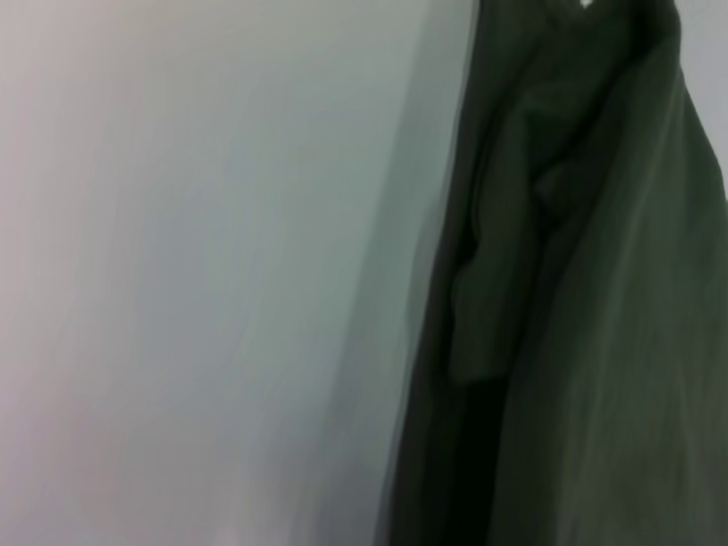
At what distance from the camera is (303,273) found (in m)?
0.168

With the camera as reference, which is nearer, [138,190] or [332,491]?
[138,190]

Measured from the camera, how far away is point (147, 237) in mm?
139

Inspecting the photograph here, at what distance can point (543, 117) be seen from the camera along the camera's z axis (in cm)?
21.9

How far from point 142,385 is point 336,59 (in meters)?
0.097

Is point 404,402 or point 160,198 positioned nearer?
point 160,198

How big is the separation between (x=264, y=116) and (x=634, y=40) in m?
0.138

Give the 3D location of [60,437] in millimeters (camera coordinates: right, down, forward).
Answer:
(-52, 29, 124)

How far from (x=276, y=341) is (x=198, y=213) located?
0.115 feet

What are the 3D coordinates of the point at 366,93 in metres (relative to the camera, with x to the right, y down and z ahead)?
(0.003, -0.050, 0.189)

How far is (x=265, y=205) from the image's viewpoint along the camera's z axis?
0.527ft

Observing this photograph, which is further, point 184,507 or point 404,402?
point 404,402

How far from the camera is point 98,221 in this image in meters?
0.132

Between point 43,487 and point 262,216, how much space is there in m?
0.071

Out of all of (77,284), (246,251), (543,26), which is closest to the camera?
(77,284)

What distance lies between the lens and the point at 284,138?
0.546 feet

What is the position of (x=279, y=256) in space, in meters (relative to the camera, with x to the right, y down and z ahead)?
(-0.018, -0.005, 0.163)

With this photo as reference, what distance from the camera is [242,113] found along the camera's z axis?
158mm

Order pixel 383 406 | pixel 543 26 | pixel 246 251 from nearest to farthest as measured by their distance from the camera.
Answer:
pixel 246 251 → pixel 383 406 → pixel 543 26

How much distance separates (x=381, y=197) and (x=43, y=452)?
10.6cm

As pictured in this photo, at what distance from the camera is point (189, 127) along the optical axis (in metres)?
0.148

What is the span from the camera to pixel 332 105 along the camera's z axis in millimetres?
179

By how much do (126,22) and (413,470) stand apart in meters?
0.133
